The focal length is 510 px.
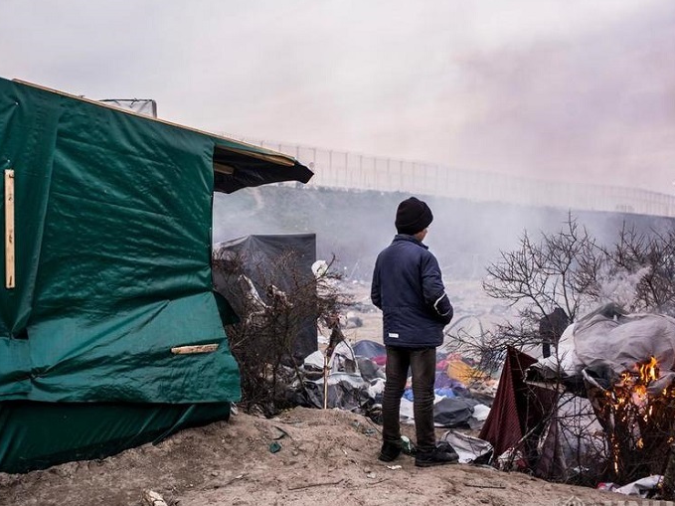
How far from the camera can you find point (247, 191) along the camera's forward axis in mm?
40126

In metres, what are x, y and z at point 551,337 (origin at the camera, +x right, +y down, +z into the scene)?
(2.79, 1.11, 6.88)

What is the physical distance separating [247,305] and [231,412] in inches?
83.5

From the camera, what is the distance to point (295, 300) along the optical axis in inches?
258

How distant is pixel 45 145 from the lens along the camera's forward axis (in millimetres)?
3647

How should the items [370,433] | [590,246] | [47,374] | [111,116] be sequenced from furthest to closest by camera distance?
1. [590,246]
2. [370,433]
3. [111,116]
4. [47,374]

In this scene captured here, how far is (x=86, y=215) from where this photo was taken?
3.86 meters

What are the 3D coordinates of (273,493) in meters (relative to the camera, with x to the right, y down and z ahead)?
(-0.44, 1.64, 3.46)

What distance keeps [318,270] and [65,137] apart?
428 cm

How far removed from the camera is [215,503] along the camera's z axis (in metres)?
3.29

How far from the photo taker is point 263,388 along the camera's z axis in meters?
6.30

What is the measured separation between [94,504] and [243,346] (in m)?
3.05

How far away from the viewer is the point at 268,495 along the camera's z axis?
341 centimetres

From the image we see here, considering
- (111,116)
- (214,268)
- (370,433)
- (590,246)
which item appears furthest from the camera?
(590,246)

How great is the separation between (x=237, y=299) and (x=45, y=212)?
372 centimetres

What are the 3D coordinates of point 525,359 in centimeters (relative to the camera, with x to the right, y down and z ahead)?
(185, 106, 518)

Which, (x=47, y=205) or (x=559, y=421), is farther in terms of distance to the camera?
(x=559, y=421)

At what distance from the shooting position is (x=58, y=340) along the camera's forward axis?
3.57 m

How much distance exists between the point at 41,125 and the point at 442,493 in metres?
3.84

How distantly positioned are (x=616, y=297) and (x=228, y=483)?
6.12 metres

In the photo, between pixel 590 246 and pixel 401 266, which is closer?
pixel 401 266

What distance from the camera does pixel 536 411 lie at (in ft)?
16.0
